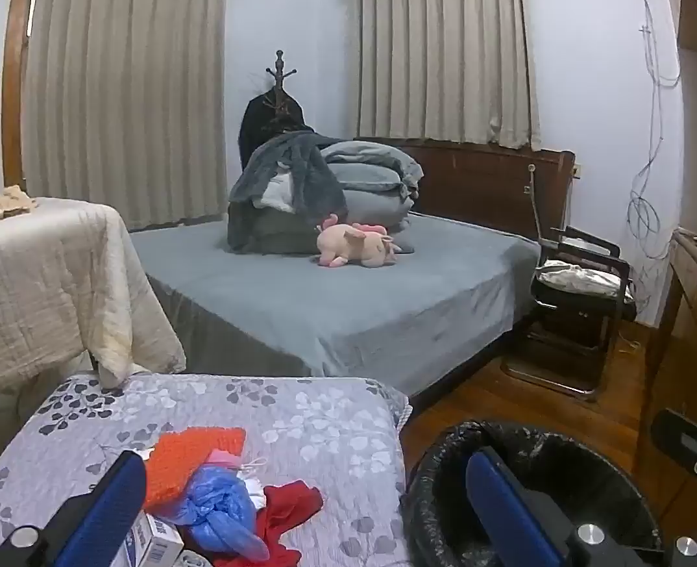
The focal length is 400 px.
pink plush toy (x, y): 359,243
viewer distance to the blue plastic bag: 0.3 metres
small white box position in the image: 154,551
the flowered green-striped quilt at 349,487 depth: Not in view
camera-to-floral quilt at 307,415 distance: 0.6 metres
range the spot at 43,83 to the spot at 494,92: 2.8 metres
